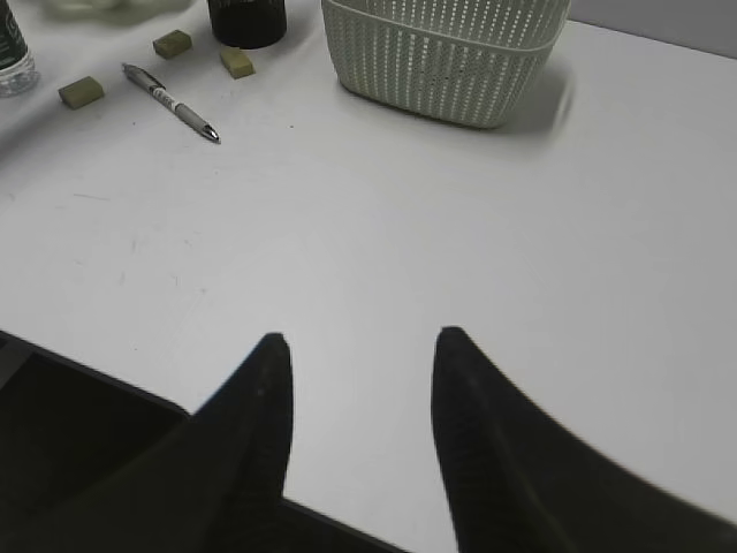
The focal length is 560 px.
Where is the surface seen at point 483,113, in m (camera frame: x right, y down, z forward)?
(0.098, -0.124, 0.496)

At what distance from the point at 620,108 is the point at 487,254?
9.09 inches

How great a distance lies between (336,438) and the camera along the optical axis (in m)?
0.34

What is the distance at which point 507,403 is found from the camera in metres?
0.09

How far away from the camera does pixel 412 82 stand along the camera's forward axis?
492mm

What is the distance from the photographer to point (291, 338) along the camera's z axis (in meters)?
0.38

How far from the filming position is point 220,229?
434 mm

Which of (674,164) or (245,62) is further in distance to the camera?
(245,62)

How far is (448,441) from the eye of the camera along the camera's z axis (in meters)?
0.11

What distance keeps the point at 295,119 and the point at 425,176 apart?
13.5cm

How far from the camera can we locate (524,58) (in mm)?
441

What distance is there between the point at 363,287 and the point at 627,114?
1.045 feet

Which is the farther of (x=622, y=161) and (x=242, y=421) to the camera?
(x=622, y=161)

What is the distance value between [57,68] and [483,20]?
419 mm

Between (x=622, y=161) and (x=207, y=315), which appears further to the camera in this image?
(x=622, y=161)

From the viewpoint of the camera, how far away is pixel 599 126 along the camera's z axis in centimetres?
52.3

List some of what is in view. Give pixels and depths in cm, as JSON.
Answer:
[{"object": "erasers", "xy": [81, 93], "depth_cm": 51.1}, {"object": "pen holder", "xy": [248, 17], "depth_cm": 56.2}, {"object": "silver pen", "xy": [171, 103], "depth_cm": 52.0}, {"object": "basket", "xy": [443, 59], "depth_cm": 46.1}]

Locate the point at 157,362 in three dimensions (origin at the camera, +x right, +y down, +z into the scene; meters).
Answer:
(-0.138, 0.069, 0.367)
